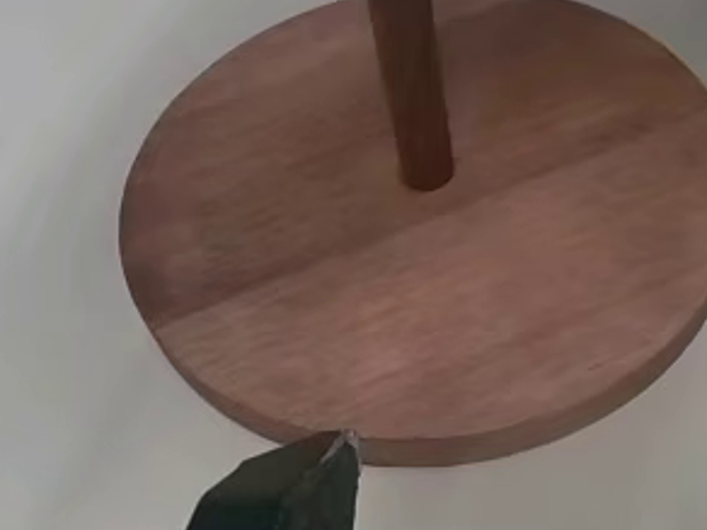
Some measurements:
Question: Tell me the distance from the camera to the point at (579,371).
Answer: Estimated at 18.5 cm.

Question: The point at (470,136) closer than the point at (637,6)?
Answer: Yes

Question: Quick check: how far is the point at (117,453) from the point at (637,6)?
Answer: Around 18.5 cm.

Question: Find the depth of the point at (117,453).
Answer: It's roughly 21.1 cm from the lens.

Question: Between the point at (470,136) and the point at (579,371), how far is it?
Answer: That's roughly 7.0 cm.

